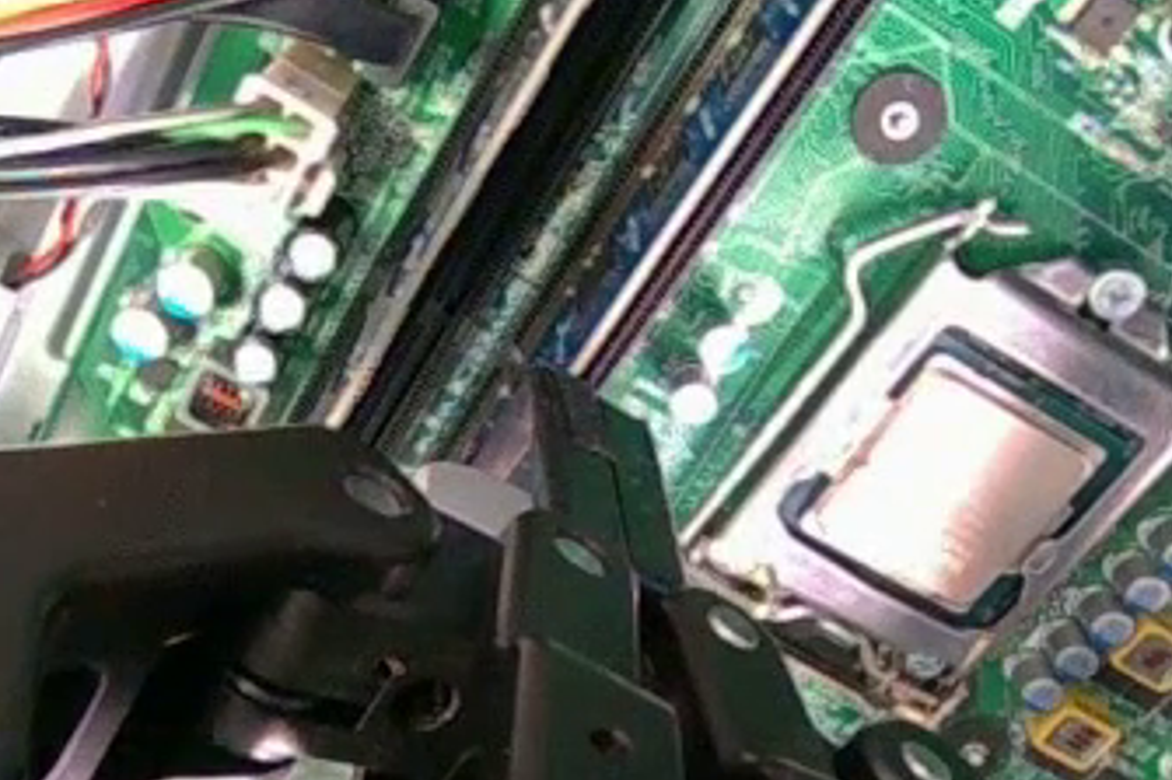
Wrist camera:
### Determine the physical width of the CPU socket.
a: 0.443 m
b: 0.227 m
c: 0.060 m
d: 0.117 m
c

